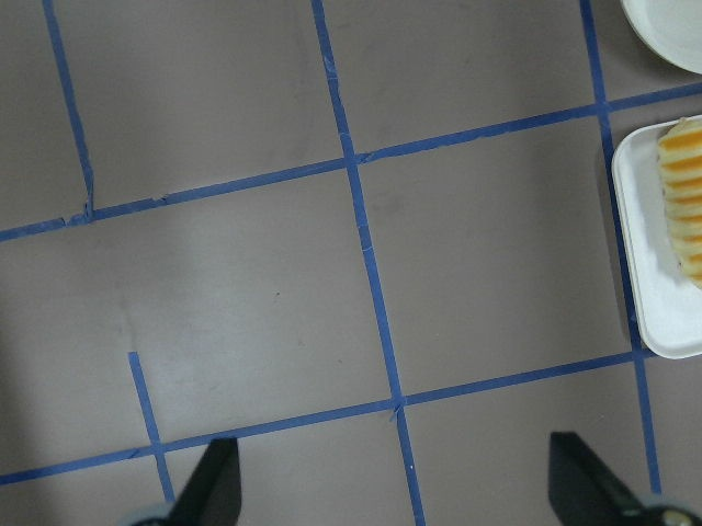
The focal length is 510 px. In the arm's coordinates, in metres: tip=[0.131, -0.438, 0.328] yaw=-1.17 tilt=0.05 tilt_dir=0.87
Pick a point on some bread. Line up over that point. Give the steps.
Bread: at (681, 145)
Where the gripper would land: (375, 307)
Offset right in the picture ≈ 0.267 m
Offset up in the picture ≈ 0.144 m
Picture right, in the arm's axes = (cos(yaw), sin(yaw)) = (cos(-1.17), sin(-1.17)) = (0.390, -0.921)
Picture up, in the arm's axes = (-sin(yaw), cos(yaw)) = (0.921, 0.390)
Move = offset right × picture right + offset up × picture up = 0.267 × (0.390, -0.921) + 0.144 × (0.921, 0.390) = (0.237, -0.190) m
Goal = tip + move = (0.131, -0.438) + (0.237, -0.190) = (0.368, -0.628) m
Distance to move = √(0.237² + (-0.190)²) = 0.304 m
Lined up to begin with (within 0.02 m)? 0.304 ≥ 0.02, so no
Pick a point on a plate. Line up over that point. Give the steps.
Plate: at (666, 298)
Where the gripper would land: (375, 307)
Offset right in the picture ≈ 0.280 m
Offset up in the picture ≈ 0.004 m
Picture right, in the arm's axes = (cos(yaw), sin(yaw)) = (cos(-1.17), sin(-1.17)) = (0.390, -0.921)
Picture up, in the arm's axes = (-sin(yaw), cos(yaw)) = (0.921, 0.390)
Move = offset right × picture right + offset up × picture up = 0.280 × (0.390, -0.921) + 0.004 × (0.921, 0.390) = (0.113, -0.256) m
Goal = tip + move = (0.131, -0.438) + (0.113, -0.256) = (0.244, -0.694) m
Distance to move = √(0.113² + (-0.256)²) = 0.280 m
Lined up to begin with (within 0.02 m)? 0.280 ≥ 0.02, so no
